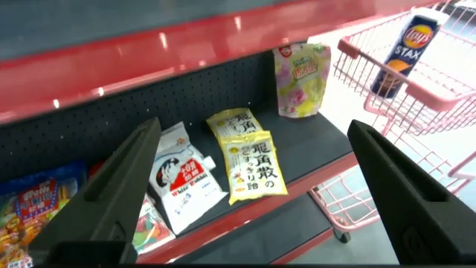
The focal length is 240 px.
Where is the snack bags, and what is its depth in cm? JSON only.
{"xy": [249, 164], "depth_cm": 58.9}
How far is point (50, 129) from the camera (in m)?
0.53
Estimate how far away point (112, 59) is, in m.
0.20
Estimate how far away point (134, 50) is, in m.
0.21
